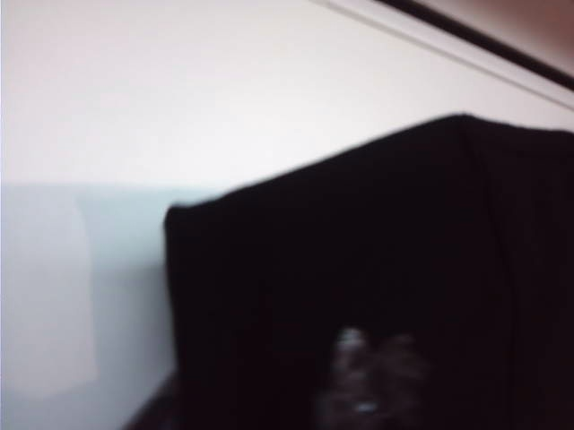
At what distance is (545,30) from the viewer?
256 millimetres

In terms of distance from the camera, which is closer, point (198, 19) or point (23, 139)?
point (23, 139)

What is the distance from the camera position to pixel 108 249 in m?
0.10

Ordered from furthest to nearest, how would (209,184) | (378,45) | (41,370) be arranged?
(378,45) > (209,184) > (41,370)

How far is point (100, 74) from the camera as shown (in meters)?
0.12

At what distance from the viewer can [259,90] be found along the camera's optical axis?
0.14 metres

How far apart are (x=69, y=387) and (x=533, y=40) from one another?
0.937 ft

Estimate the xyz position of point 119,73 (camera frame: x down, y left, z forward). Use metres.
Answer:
(-0.041, 0.050, 0.117)

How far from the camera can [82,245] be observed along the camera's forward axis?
10.0 cm

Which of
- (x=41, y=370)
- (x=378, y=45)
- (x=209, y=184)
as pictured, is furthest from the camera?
(x=378, y=45)

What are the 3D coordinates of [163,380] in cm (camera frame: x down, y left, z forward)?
(4.1, 3.3, 10.3)

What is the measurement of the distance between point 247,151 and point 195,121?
0.02 meters

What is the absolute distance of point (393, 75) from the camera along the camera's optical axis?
17.3 centimetres

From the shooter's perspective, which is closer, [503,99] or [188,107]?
[188,107]

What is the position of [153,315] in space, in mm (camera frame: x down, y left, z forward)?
(26, 36, 105)

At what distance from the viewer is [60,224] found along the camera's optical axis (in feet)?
0.33

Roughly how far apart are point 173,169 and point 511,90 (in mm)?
190

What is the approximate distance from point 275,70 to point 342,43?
3.7 cm

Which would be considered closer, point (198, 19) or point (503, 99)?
point (198, 19)

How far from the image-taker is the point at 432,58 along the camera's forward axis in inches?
7.50

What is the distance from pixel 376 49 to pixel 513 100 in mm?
93

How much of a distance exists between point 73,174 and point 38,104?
2.0 centimetres

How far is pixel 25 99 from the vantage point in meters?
0.10
